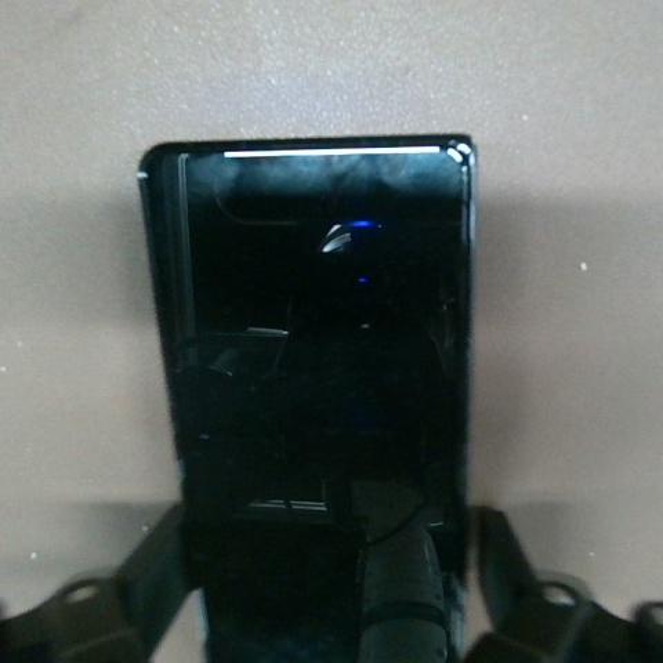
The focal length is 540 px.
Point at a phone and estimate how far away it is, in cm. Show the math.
Location: (312, 258)
Edge pixels: (170, 399), (467, 399)
Span in pixels = 467 − 170 = 297 px
Physical span ≈ 7.1 cm
Distance = focal length × physical span / span in pixels = 540 × 7.1 / 297 = 12.9 cm
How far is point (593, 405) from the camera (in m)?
0.137
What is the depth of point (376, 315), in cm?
12.1
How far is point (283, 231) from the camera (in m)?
0.116
